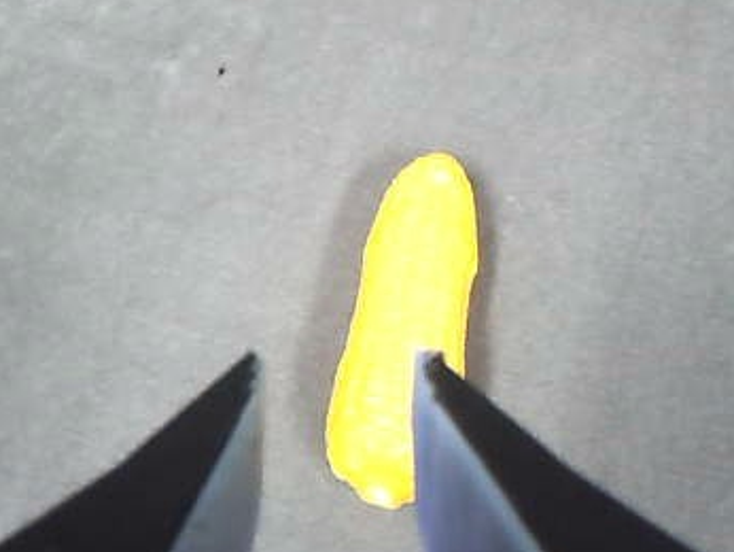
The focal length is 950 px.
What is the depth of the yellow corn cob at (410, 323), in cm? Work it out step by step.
Real span ≈ 13.1 cm
Edge pixels: (371, 504), (448, 156)
Span in the image = sqrt((448 - 371)^2 + (504 - 156)^2) = 356 px
Depth = focal length * real span / span in the image = 950 * 13.1 / 356 = 35.0 cm
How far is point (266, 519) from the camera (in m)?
0.331
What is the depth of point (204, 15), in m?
0.440
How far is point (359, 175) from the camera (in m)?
0.397
